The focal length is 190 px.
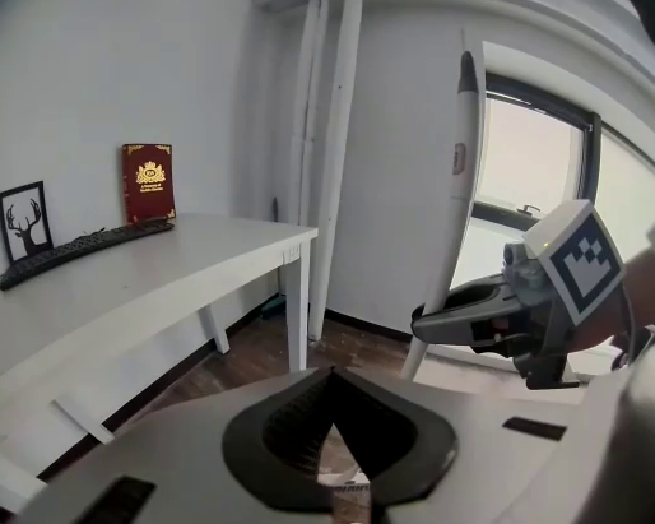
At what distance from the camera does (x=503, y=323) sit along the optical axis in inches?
4.52

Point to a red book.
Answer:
(148,182)

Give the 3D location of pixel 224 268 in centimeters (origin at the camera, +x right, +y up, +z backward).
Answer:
(-14.8, -0.9, -26.0)

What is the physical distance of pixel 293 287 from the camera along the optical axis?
560 mm

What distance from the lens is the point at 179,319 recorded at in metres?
0.226

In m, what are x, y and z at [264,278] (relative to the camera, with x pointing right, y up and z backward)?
(-0.422, -0.110, -1.250)

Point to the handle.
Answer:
(460, 158)

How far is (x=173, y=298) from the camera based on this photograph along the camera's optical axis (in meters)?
0.200

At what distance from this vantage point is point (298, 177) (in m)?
0.855

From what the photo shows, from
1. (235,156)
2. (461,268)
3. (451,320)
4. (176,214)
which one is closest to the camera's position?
(451,320)

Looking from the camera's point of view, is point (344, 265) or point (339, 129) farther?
point (344, 265)

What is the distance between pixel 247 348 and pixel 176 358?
1.270 feet

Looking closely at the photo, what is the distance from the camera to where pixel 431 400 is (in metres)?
0.061

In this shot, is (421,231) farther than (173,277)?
Yes

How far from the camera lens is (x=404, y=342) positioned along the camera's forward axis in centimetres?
117.3

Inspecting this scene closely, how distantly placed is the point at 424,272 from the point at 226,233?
94.6 centimetres

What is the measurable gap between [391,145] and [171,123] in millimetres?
944

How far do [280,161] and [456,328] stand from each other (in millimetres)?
1231

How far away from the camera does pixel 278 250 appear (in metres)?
0.378
